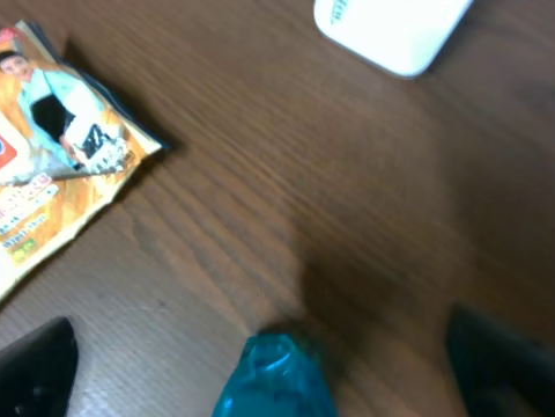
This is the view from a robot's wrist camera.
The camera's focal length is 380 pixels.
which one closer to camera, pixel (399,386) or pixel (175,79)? Pixel (399,386)
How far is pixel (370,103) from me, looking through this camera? 262 mm
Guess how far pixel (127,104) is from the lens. 258 mm
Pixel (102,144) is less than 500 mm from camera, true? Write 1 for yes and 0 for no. 1
